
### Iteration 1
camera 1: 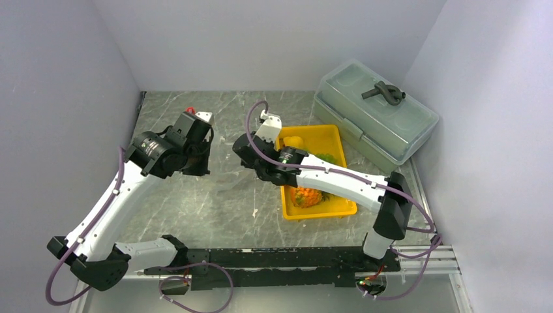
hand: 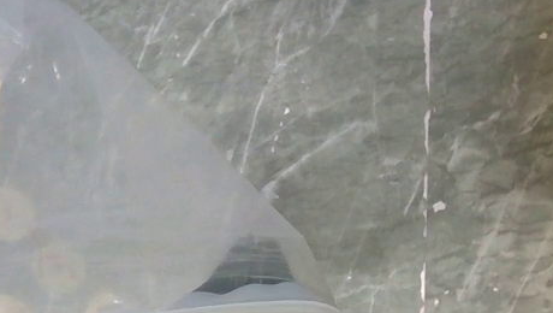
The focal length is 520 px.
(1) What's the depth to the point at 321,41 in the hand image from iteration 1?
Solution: 0.383 m

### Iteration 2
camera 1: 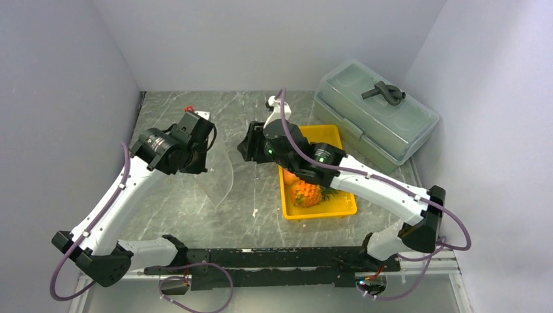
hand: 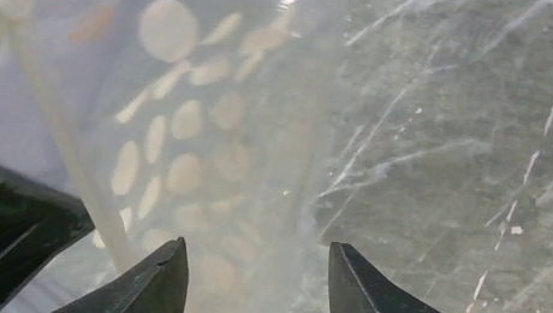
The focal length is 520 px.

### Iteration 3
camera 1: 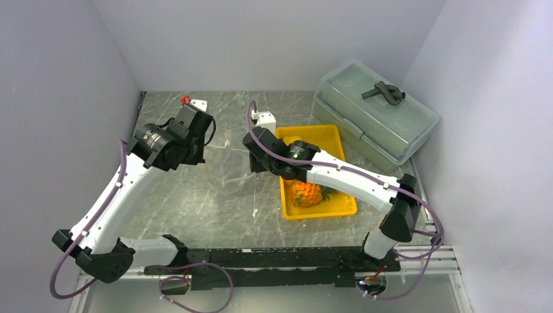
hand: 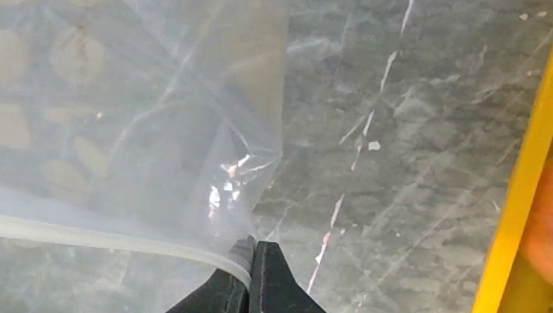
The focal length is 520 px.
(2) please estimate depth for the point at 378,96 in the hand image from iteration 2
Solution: 0.476 m
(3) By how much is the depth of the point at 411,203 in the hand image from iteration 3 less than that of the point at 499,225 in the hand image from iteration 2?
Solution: 0.057 m
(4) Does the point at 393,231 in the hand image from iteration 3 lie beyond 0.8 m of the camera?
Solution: No
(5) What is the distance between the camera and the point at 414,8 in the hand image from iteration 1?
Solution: 0.358 m
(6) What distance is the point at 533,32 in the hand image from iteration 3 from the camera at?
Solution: 0.328 m
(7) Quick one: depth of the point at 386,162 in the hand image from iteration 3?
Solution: 0.346 m
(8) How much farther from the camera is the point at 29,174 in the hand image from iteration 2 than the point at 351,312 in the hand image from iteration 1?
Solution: 0.310 m
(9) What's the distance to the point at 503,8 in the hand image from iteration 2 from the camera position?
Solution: 0.440 m
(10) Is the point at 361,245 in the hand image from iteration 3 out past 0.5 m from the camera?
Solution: No
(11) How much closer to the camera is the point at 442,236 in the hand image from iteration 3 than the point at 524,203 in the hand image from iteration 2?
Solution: 0.057 m
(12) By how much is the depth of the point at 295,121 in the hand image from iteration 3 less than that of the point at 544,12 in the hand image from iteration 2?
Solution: 0.061 m
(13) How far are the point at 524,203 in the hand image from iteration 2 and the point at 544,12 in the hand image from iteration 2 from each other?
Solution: 0.156 m
